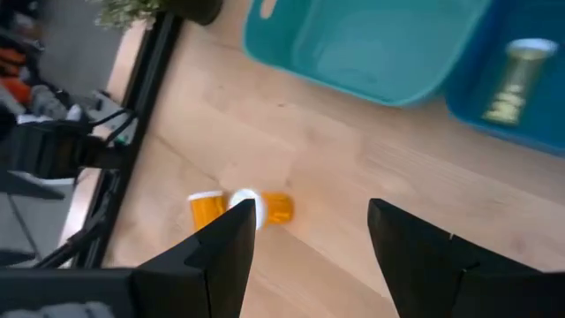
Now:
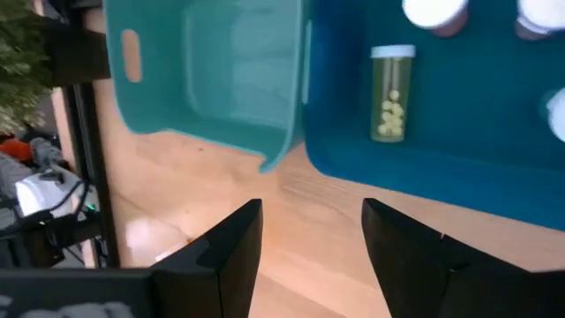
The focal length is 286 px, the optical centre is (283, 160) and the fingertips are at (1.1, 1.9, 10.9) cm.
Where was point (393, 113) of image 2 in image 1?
[511, 103]
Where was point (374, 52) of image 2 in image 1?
[515, 46]
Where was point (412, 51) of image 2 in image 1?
[553, 51]
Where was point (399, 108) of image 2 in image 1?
[519, 99]
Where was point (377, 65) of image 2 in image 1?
[512, 58]
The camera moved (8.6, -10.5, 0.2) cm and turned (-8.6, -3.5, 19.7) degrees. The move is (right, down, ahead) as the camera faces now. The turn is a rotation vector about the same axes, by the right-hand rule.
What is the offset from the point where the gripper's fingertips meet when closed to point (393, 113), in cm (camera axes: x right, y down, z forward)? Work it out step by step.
Same point in image 1: (511, 103)
Lens distortion: small
Without the rotation = (511, 103) rotated by (8.6, 3.5, -19.7) degrees = (512, -34)
Disparity in y = -34 - 113 = -147 px
Pixels from centre = -34 - 160 = -194 px
Depth = (focal length * move down - pixels from centre * move ahead) / disparity = (286 * (-10.5) - (-194) * 0.2) / (-147) = (-3003 - (-38.8)) / (-147) = -2964.2 / (-147) = 20.2 cm
Right of the camera = (x - centre x) * depth / focal length = (393 - 283) * 20.2 / 286 = 7.8 cm
Down from the camera = (y - centre y) * depth / focal length = (113 - 160) * 20.2 / 286 = -3.3 cm
From the fingertips = (right, down, depth) - fingertips = (7.8, -3.3, 20.2) - (1.1, 1.9, 10.9) = (6.7, -5.2, 9.3) cm
Between the fingers? no
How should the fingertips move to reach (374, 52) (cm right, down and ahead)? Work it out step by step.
Same point in image 1: (515, 46)
Lens distortion: small
Without the rotation = (515, 46) rotated by (8.6, 3.5, -19.7) degrees = (502, -104)
Disparity in y = -104 - 52 = -156 px
Pixels from centre = -104 - 160 = -264 px
Depth = (focal length * move down - pixels from centre * move ahead) / disparity = (286 * (-10.5) - (-264) * 0.2) / (-156) = (-3003 - (-52.8)) / (-156) = -2950.2 / (-156) = 18.9 cm
Right of the camera = (x - centre x) * depth / focal length = (374 - 283) * 18.9 / 286 = 6.0 cm
Down from the camera = (y - centre y) * depth / focal length = (52 - 160) * 18.9 / 286 = -7.1 cm
From the fingertips = (right, down, depth) - fingertips = (6.0, -7.1, 18.9) - (1.1, 1.9, 10.9) = (4.9, -9.0, 8.0) cm
Between the fingers? no
